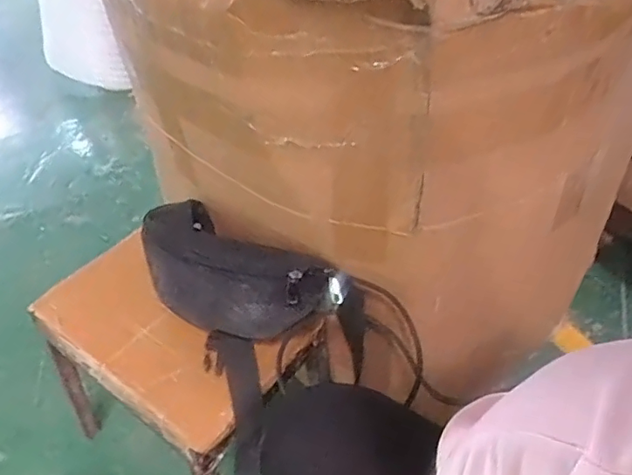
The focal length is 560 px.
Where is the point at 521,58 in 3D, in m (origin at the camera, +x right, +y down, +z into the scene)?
(0.162, -0.141, 0.442)

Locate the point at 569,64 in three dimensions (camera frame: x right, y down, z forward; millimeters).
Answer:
(208, -142, 462)

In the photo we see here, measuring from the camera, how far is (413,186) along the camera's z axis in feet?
1.64

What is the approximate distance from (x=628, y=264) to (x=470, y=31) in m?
0.79

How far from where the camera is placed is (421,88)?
440 mm

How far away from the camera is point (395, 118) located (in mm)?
459

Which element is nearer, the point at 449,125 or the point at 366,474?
the point at 366,474

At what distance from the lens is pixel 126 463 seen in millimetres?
810

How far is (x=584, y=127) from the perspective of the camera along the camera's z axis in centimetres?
54.1

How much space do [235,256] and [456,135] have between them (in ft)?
0.80

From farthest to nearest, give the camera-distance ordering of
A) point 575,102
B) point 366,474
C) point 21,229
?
point 21,229 → point 575,102 → point 366,474

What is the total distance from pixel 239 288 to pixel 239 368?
9.2 cm

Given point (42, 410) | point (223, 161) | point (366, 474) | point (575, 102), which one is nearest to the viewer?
point (366, 474)

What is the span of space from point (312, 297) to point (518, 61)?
288 mm

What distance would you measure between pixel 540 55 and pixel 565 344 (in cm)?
64.6

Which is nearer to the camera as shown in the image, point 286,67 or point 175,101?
point 286,67

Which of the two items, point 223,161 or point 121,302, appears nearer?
point 223,161

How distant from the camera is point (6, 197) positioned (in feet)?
4.20

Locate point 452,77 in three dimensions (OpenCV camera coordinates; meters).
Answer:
(0.105, -0.123, 0.434)

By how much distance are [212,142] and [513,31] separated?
12.34 inches

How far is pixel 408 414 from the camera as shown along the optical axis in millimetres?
439

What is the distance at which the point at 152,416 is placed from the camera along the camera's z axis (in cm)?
57.9

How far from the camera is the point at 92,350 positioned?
2.097 ft
